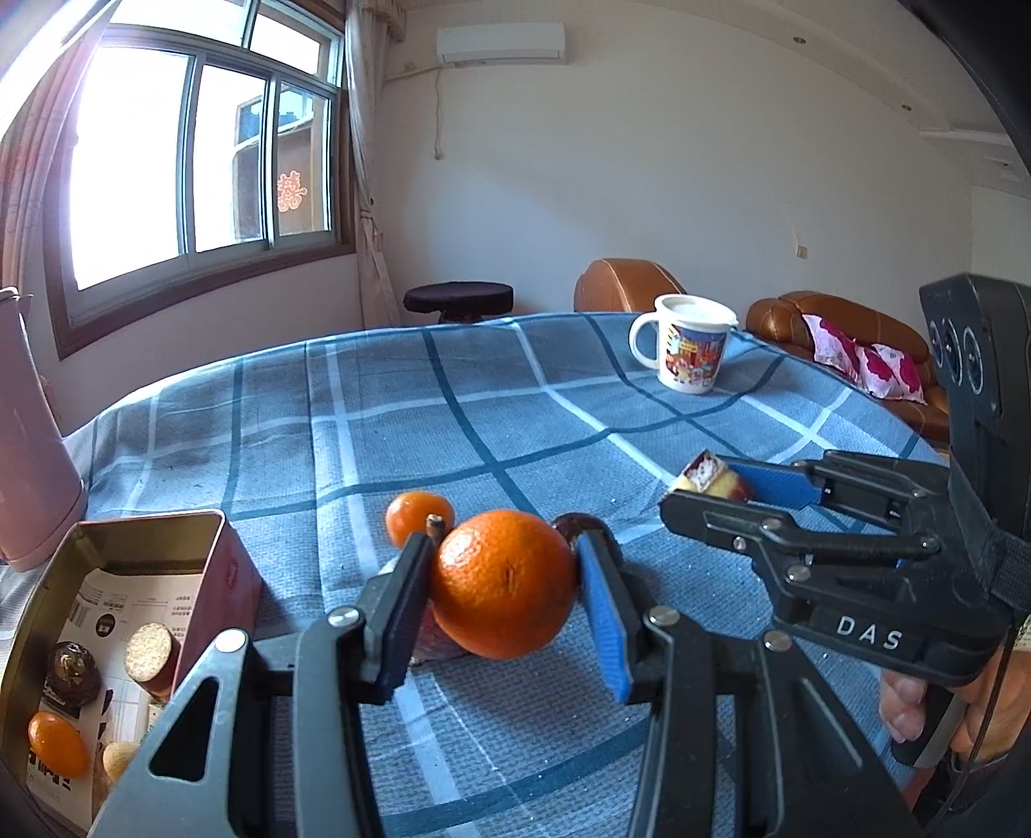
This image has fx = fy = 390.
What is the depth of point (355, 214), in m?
1.943
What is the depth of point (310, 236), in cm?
168.1
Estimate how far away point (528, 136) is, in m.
1.865
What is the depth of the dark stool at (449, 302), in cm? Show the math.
Actual size ≈ 58.4 cm
Endpoints: (403, 302), (513, 302)
Size in the image = 513 - 403 = 110 px
Distance = focal length · actual size / size in the image = 390 · 58.4 / 110 = 207.1 cm
